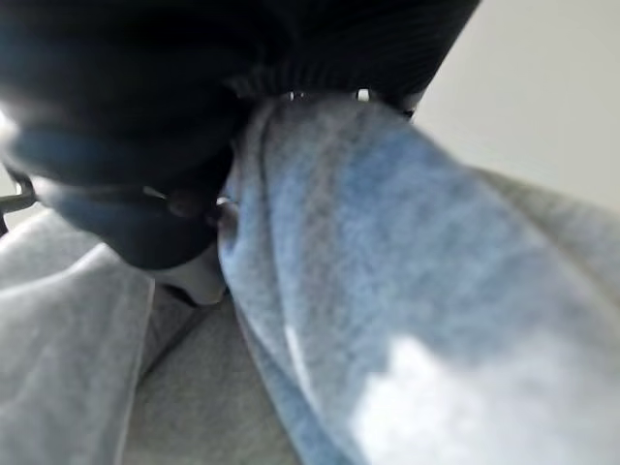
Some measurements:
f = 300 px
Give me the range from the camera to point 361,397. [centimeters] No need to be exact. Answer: 7 cm, roughly.
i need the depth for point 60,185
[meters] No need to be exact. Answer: Estimated at 0.07 m.
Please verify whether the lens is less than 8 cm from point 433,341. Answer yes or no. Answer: yes
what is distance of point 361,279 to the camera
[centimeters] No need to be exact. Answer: Maybe 7 cm.
